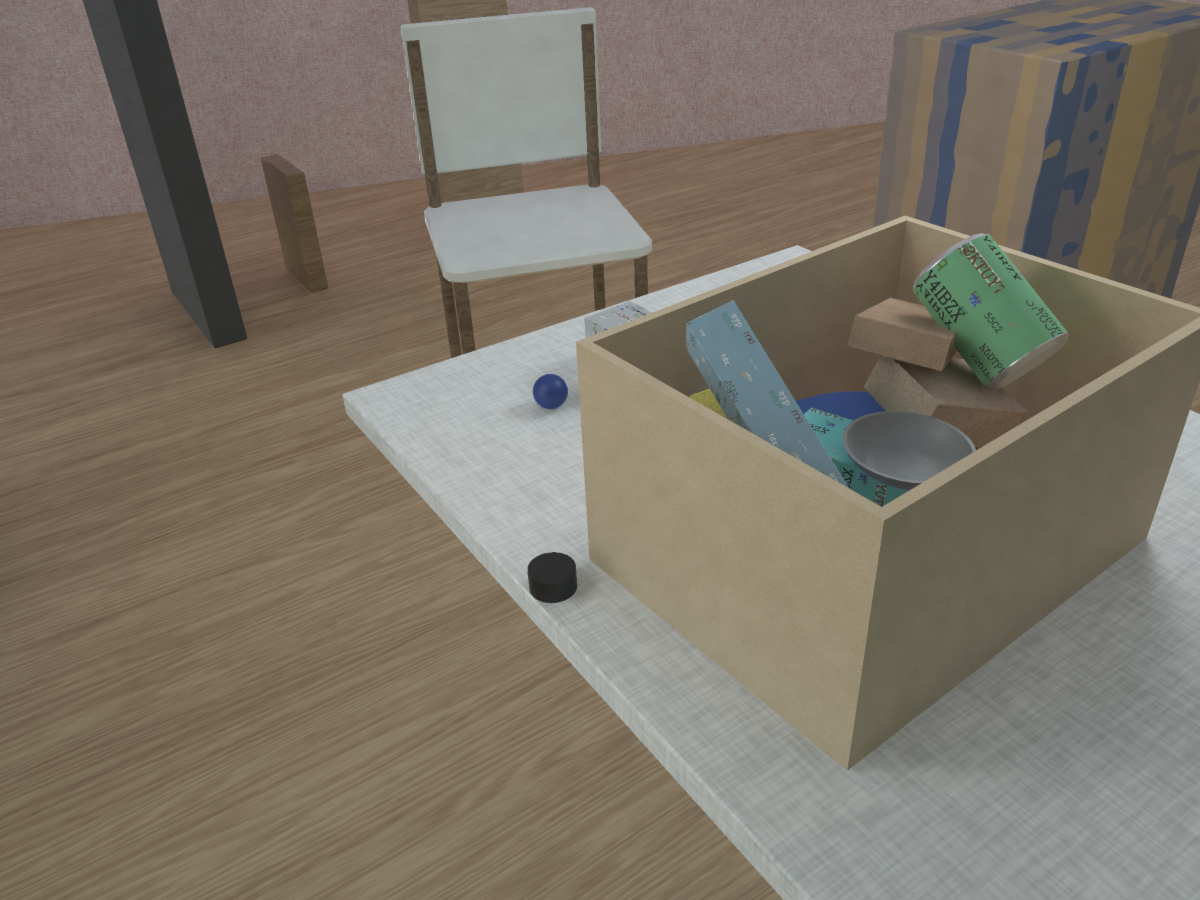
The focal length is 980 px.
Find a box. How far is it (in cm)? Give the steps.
Pixel: (903, 334)
Opposite edges: (854, 318), (954, 344)
Size in the image = sqrt((954 - 854)^2 + (344 - 318)^2) = 103 px
Actual size ≈ 7.9 cm
Depth = focal length * actual size / size in the image = 980 * 7.9 / 103 = 75.2 cm
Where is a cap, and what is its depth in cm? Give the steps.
Pixel: (552, 577)
Opposite edges: (552, 552), (552, 602)
Size in the image = 602 - 552 = 50 px
Actual size ≈ 4.5 cm
Depth = focal length * actual size / size in the image = 980 * 4.5 / 50 = 88.2 cm
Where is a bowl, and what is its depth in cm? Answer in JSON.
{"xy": [904, 447], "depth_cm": 75.9}
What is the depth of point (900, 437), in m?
0.76
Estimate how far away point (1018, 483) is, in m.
0.66
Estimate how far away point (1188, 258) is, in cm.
296.1
